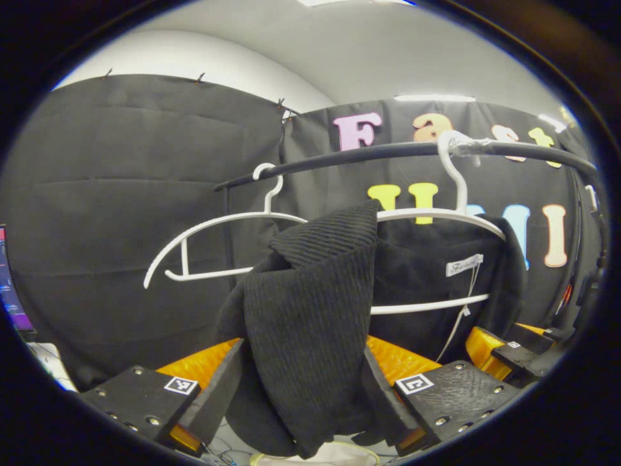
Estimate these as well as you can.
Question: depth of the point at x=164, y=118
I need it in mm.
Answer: About 630 mm from the camera.

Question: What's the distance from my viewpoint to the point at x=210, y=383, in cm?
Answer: Estimated at 6.5 cm.

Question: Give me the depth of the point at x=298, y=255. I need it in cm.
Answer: Maybe 12.5 cm.

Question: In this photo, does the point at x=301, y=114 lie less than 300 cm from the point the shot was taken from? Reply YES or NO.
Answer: YES

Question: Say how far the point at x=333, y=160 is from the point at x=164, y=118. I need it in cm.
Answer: Somewhere around 92.7 cm.

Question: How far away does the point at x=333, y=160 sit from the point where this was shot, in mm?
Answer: Depth: 261 mm.

